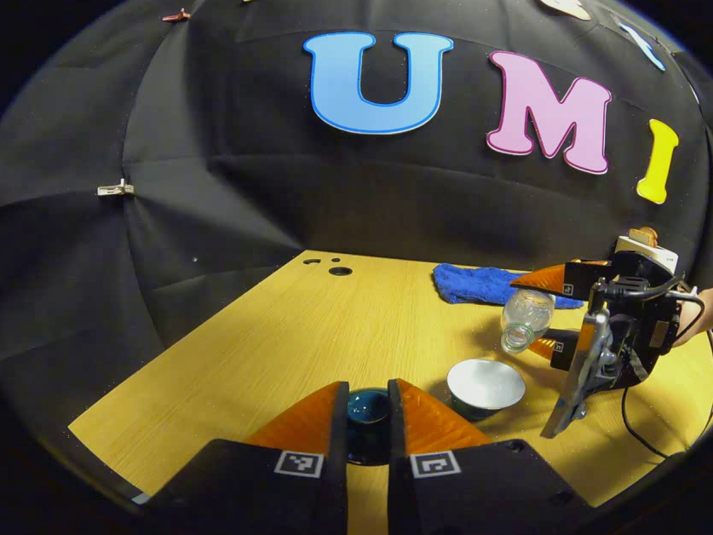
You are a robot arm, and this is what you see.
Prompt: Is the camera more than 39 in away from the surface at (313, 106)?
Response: Nope

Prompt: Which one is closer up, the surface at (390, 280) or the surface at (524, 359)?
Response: surface at (524, 359)

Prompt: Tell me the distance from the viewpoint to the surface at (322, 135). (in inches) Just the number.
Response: 21.9

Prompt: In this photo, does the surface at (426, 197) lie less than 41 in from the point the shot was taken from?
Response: Yep

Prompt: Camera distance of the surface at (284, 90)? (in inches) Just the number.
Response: 19.5

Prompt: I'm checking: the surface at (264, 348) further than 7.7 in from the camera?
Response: Yep

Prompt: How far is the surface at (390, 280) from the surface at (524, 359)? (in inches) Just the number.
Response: 13.8

